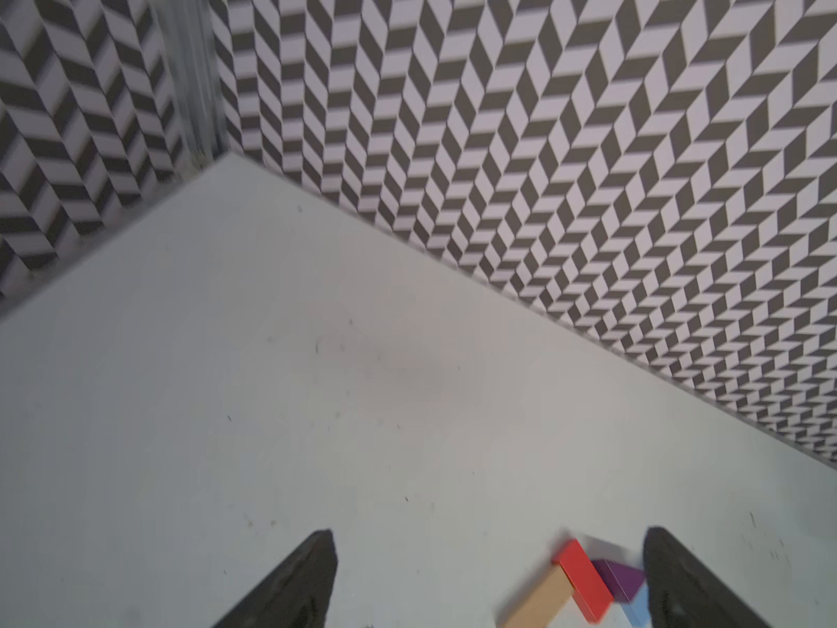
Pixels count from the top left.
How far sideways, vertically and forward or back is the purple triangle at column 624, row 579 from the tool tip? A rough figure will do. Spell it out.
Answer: fifteen centimetres to the right, twenty-six centimetres down, thirteen centimetres forward
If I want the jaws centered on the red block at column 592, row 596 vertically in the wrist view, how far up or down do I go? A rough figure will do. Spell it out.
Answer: twenty-six centimetres down
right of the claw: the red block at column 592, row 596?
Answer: yes
